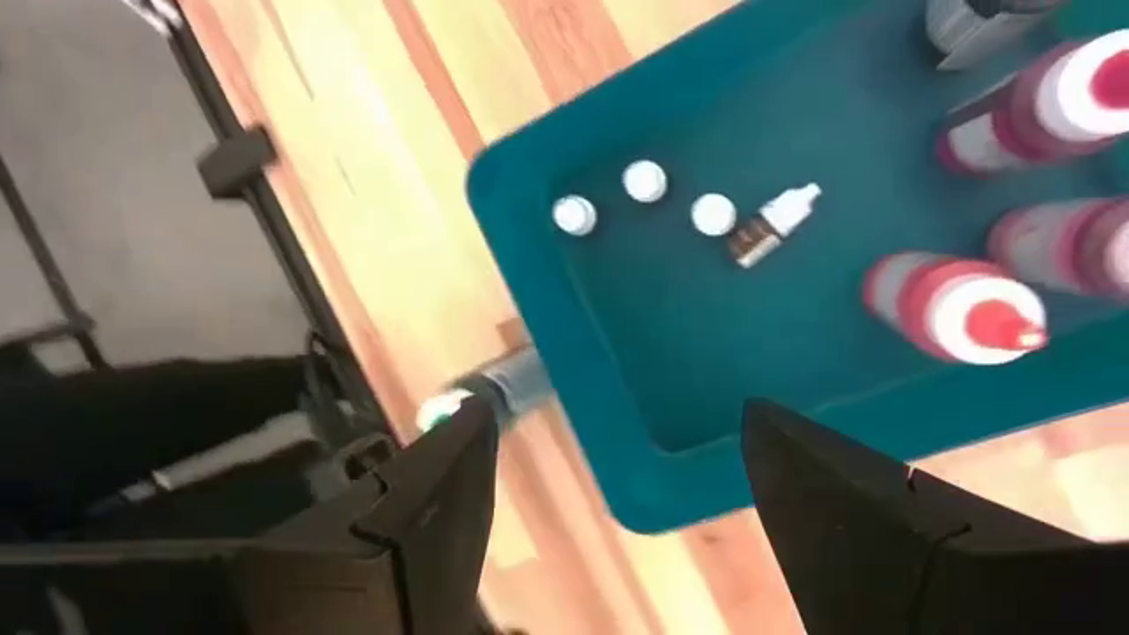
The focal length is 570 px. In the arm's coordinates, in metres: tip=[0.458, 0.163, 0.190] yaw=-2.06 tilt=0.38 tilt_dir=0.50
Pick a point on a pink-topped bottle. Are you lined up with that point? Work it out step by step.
Pink-topped bottle: at (1048, 117)
Where the gripper would land: (710, 303)
Error right in the picture ≈ 0.104 m
Error up in the picture ≈ 0.071 m
Picture right, in the arm's axes = (cos(yaw), sin(yaw)) = (cos(-2.06), sin(-2.06)) = (-0.470, -0.883)
Picture up, in the arm's axes = (-sin(yaw), cos(yaw)) = (0.883, -0.470)
Move = error right × picture right + error up × picture up = 0.104 × (-0.470, -0.883) + 0.071 × (0.883, -0.470) = (0.014, -0.125) m
Goal = tip + move = (0.458, 0.163) + (0.014, -0.125) = (0.472, 0.038) m
Distance to move = √(0.014² + (-0.125)²) = 0.126 m
Lined up (within 0.02 m)? 0.126 ≥ 0.02, so no
